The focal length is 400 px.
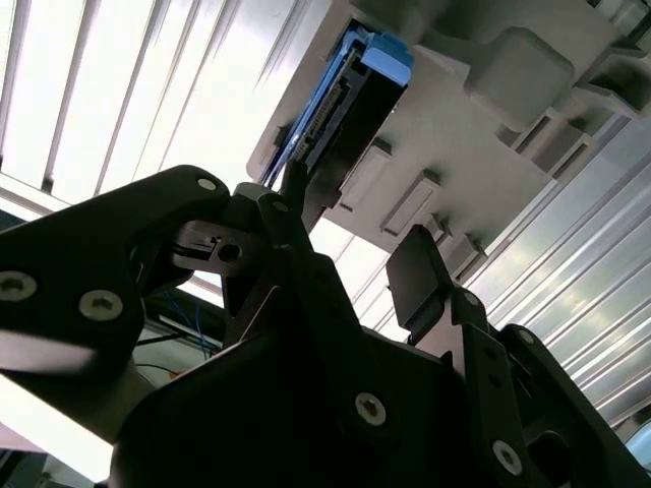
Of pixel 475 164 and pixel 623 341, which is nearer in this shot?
pixel 475 164

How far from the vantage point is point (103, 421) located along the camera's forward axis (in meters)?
0.061

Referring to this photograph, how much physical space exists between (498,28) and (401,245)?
18.9 centimetres

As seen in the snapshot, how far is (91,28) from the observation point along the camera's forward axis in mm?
270

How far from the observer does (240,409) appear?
2.47 inches

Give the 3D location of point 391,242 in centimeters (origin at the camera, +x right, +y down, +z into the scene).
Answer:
(5.6, 0.1, 33.9)

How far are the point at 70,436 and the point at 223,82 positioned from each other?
26.9 centimetres

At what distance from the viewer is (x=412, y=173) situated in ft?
1.007

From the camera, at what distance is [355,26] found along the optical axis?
0.758 ft

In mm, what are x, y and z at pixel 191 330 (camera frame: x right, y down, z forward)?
(-430, 289, 1298)

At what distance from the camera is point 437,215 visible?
1.071ft

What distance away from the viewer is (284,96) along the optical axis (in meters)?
0.282

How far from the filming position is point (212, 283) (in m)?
0.375

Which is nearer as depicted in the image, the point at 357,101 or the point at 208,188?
the point at 208,188

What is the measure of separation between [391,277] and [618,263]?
0.311 m

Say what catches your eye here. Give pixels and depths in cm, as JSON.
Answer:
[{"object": "disk", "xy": [351, 97], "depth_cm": 14.1}]
